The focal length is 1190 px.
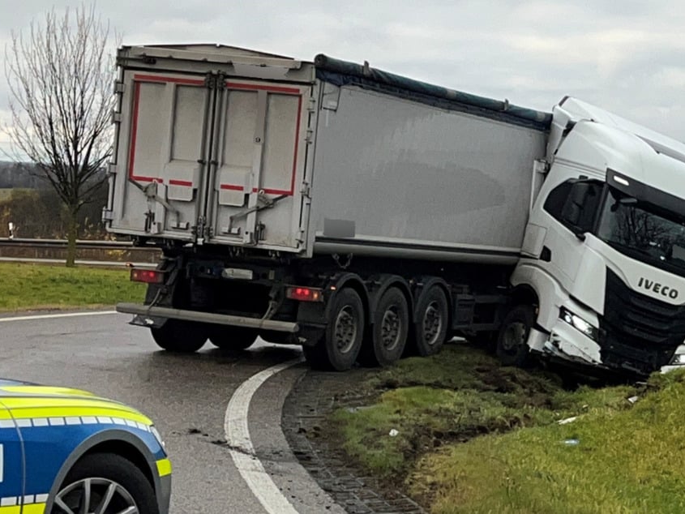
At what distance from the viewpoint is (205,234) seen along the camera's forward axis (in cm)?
1356

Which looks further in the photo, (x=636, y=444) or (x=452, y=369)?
(x=452, y=369)

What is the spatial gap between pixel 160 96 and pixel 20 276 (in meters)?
12.3

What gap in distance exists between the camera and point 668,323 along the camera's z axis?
623 inches

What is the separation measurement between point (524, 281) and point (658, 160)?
2.61 m

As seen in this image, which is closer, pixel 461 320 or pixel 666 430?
pixel 666 430

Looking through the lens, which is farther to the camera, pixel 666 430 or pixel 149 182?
pixel 149 182

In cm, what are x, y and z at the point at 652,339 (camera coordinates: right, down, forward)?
(410, 109, 1567)

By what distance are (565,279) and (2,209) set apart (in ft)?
123

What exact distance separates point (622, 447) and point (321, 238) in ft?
17.2

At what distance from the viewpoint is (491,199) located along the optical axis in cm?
1702

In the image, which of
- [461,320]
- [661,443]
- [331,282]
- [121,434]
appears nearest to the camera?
[121,434]

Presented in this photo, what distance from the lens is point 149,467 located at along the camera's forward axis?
5576mm

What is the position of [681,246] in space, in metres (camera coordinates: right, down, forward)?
(4.59, -0.14, 16.05)

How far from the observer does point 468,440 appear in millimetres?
10025

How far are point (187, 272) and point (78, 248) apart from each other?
99.4 feet

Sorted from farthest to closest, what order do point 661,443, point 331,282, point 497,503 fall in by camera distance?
point 331,282 > point 661,443 > point 497,503

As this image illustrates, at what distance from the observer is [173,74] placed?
13.8 meters

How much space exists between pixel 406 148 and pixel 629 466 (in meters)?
7.15

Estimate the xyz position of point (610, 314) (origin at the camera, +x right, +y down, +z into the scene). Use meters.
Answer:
(3.47, 0.74, 15.41)

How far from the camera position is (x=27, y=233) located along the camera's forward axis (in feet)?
164

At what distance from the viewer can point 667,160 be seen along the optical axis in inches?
635

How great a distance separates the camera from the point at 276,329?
13418 millimetres
